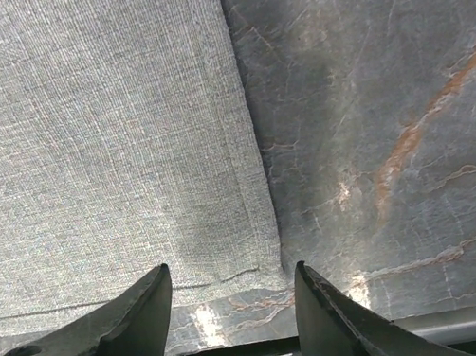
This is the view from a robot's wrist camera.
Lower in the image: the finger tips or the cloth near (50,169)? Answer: the finger tips
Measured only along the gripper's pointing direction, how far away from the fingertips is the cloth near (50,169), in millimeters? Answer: 32
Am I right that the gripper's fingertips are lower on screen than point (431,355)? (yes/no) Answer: no
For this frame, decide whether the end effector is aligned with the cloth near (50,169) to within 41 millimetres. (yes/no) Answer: no
